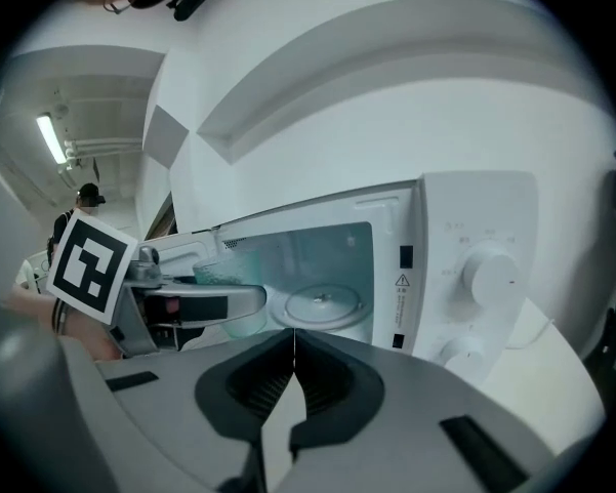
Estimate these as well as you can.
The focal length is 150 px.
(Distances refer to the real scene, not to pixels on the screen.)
the spot at pixel <345, 263>–the spot at pixel <343, 160> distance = 28.7 centimeters.
distance from camera to the spot at pixel <438, 289> = 9.4 centimeters.
the spot at pixel <343, 160> distance from viewpoint = 39.6 centimeters.
more remote of the spot at pixel <300, 204> and the spot at pixel <345, 263> = The spot at pixel <345, 263>.
